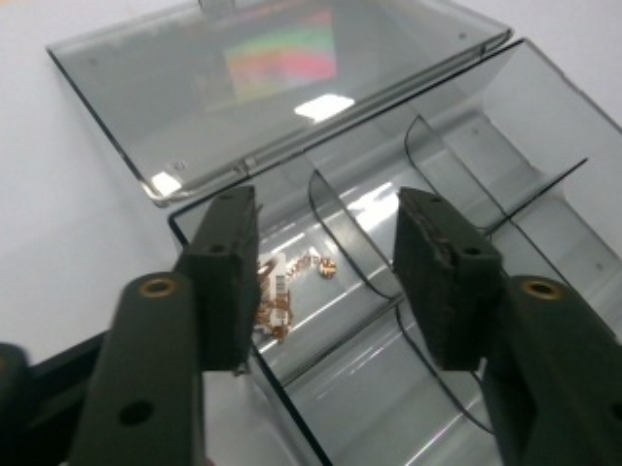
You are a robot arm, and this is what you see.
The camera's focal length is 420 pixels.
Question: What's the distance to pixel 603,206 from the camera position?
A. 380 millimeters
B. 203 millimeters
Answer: B

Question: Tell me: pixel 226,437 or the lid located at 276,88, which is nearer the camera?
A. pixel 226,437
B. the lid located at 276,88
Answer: A

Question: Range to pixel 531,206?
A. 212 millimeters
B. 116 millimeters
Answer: A

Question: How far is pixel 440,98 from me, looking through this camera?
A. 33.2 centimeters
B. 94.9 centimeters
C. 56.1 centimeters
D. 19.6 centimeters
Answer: D

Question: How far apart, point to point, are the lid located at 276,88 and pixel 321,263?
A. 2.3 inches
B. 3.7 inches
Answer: B

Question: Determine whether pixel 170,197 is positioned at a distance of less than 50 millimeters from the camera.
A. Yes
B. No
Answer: B

